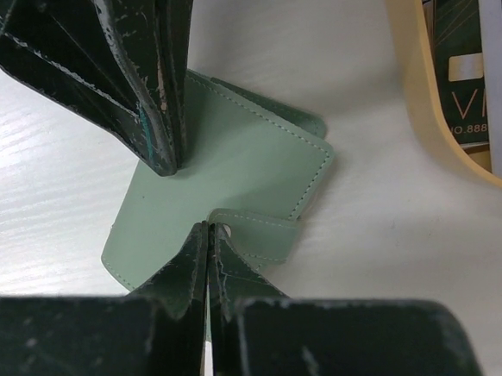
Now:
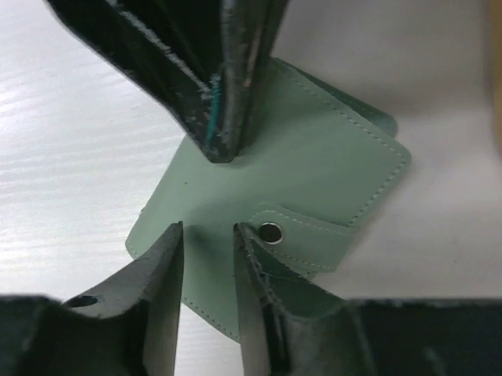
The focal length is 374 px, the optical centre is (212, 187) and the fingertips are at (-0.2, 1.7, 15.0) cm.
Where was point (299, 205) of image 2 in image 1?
[244, 205]
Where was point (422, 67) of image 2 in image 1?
[341, 71]
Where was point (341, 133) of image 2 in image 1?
[270, 137]
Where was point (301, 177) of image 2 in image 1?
[240, 180]
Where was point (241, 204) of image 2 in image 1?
[194, 211]
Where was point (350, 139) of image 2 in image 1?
[279, 141]
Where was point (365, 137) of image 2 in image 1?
[290, 138]
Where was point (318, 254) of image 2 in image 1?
[268, 248]
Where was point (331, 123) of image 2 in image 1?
[261, 130]
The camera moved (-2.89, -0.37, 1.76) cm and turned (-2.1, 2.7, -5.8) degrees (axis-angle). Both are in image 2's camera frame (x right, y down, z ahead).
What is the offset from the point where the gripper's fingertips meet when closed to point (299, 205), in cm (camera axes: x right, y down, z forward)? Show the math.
Same point in image 1: (244, 205)
Lens distortion: small
With the camera's turn undone = (244, 205) rotated by (2.1, -2.7, 5.8) degrees = (225, 194)
Disparity in x = 225 - 299 = -74 px
Pixels from centre = 225 - 212 = 13 px
Depth = (focal length · move right - pixels from centre · move ahead) / disparity = (374 · (-2.89) - 13 · 1.76) / (-74) = (-1080.86 - 22.88) / (-74) = -1103.74 / (-74) = 14.9 cm
Right of the camera = (x - centre x) · depth / focal length = (299 - 212) · 14.9 / 374 = 3.5 cm
Down from the camera = (y - centre y) · depth / focal length = (205 - 187) · 14.9 / 374 = 0.7 cm
From the fingertips = (right, down, depth) - fingertips = (3.5, 0.7, 14.9) - (-0.2, 1.7, 15.0) = (3.7, -1.0, -0.1) cm
Would the fingertips close on that exact spot? maybe
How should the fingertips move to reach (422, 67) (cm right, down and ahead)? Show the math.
Same point in image 1: (341, 71)
Lens distortion: small
With the camera's turn undone = (341, 71) rotated by (2.1, -2.7, 5.8) degrees = (335, 71)
Disparity in x = 335 - 422 = -87 px
Pixels from centre = 335 - 212 = 123 px
Depth = (focal length · move right - pixels from centre · move ahead) / disparity = (374 · (-2.89) - 123 · 1.76) / (-87) = (-1080.86 - 216.48) / (-87) = -1297.34 / (-87) = 14.9 cm
Right of the camera = (x - centre x) · depth / focal length = (422 - 212) · 14.9 / 374 = 8.4 cm
Down from the camera = (y - centre y) · depth / focal length = (67 - 187) · 14.9 / 374 = -4.8 cm
From the fingertips = (right, down, depth) - fingertips = (8.4, -4.8, 14.9) - (-0.2, 1.7, 15.0) = (8.6, -6.5, -0.1) cm
Would the fingertips close on that exact spot? no
